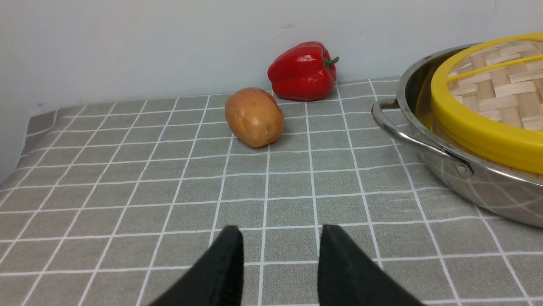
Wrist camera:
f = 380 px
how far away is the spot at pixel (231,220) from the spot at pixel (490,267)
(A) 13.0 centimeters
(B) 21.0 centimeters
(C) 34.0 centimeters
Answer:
(B)
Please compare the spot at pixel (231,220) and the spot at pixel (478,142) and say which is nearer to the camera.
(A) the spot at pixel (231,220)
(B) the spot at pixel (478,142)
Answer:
(B)
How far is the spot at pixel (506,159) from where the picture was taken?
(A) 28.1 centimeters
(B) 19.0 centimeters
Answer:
(A)
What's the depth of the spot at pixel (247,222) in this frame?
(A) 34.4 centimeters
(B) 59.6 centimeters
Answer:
(A)
